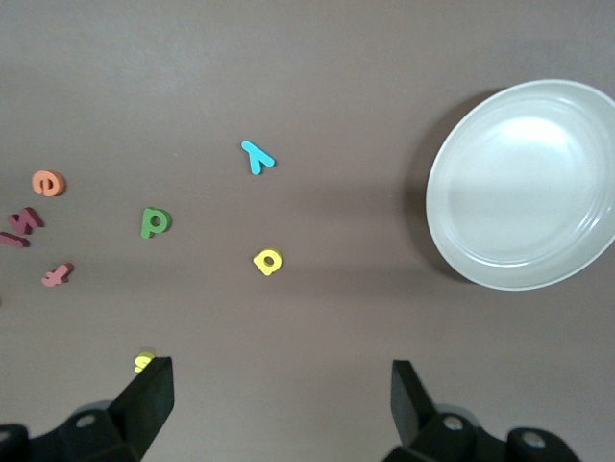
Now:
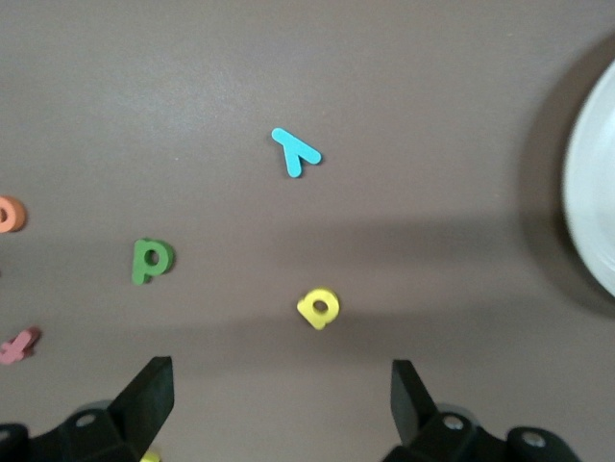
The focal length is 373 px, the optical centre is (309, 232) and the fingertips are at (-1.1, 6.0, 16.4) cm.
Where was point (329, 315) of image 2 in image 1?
[274, 267]
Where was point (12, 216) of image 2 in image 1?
[57, 185]
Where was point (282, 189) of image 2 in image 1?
[246, 181]
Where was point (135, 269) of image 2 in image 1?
[144, 227]
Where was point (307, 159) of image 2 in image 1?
[264, 163]
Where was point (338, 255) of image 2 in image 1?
[283, 228]
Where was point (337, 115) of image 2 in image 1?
[287, 135]
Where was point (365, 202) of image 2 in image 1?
[303, 194]
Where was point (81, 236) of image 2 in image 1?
[104, 202]
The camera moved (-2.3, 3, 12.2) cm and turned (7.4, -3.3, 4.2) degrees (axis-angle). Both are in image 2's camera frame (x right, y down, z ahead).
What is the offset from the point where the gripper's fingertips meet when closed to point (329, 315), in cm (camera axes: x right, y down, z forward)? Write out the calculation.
In image 1: (274, 267)
Lens distortion: small
Without the rotation = (274, 267) rotated by (-7.4, 3.3, -4.2) degrees = (300, 318)
Disparity in x = 300 - 329 = -29 px
Pixels from centre = 300 - 309 = -9 px
Depth = (focal length · move right - pixels from centre · move ahead) / disparity = (373 · (-2.3) - (-9) · 12.2) / (-29) = (-857.9 - (-109.8)) / (-29) = -748.1 / (-29) = 25.8 cm
Right of the camera = (x - centre x) · depth / focal length = (329 - 309) · 25.8 / 373 = 1.4 cm
Down from the camera = (y - centre y) · depth / focal length = (315 - 232) · 25.8 / 373 = 5.7 cm
Offset = (right, down, depth) - fingertips = (1.4, 5.7, 25.8) - (-1.1, 6.0, 16.4) = (2.5, -0.3, 9.4) cm
Between the fingers? no
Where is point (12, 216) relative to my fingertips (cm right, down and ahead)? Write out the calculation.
In image 1: (57, 185)
Lens distortion: small
Without the rotation = (57, 185) rotated by (-7.4, 3.3, -4.2) degrees = (87, 251)
Disparity in x = 87 - 12 = 75 px
Pixels from centre = 87 - 309 = -222 px
Depth = (focal length · move right - pixels from centre · move ahead) / disparity = (373 · (-2.3) - (-222) · 12.2) / 75 = (-857.9 - (-2708.4)) / 75 = 1850.5 / 75 = 24.7 cm
Right of the camera ≈ -19.9 cm
Down from the camera ≈ -1.1 cm
Offset = (right, down, depth) - fingertips = (-19.9, -1.1, 24.7) - (-1.1, 6.0, 16.4) = (-18.8, -7.1, 8.3) cm
Between the fingers? no
